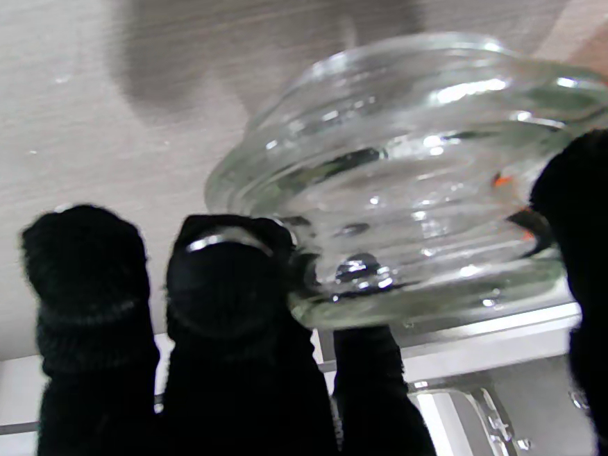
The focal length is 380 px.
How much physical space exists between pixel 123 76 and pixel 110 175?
5.3 centimetres

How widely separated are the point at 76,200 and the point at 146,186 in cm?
3.2

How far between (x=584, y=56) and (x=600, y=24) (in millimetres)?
14

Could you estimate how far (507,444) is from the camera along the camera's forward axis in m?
0.368

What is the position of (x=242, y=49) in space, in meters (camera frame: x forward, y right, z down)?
(0.102, -0.017, -0.050)

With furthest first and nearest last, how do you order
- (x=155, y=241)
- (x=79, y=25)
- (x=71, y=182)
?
1. (x=155, y=241)
2. (x=71, y=182)
3. (x=79, y=25)

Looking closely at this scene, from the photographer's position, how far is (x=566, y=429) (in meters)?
0.375

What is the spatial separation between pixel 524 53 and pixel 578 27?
0.015 metres

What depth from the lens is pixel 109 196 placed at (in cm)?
15.6

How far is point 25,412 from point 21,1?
1.617ft

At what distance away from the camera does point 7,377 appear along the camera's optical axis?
42.5 centimetres

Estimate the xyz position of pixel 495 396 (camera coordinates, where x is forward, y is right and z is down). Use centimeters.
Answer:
(39.0, 18.3, 16.3)

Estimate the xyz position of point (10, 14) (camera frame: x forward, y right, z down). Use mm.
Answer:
(79, -68, -49)

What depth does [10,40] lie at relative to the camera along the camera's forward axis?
0.084m

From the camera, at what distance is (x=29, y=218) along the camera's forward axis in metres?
0.159

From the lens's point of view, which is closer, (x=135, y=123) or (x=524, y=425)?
(x=135, y=123)

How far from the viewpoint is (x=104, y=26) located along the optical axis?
0.087m

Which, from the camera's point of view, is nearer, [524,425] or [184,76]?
[184,76]

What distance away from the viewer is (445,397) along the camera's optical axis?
1.282 feet

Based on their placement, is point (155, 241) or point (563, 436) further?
point (563, 436)

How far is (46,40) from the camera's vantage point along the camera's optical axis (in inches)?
3.40

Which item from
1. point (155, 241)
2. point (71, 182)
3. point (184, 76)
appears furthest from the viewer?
point (155, 241)

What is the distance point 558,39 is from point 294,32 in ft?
0.281
